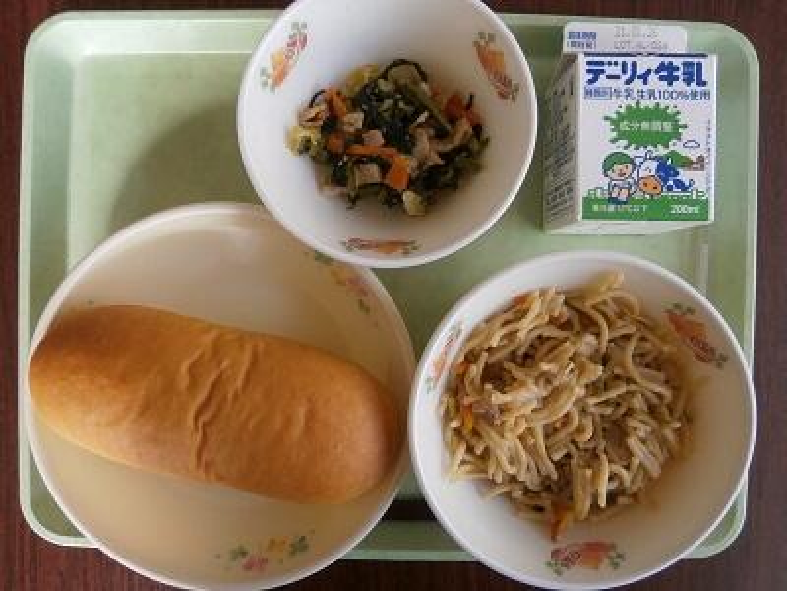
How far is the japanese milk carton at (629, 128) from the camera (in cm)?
27.4
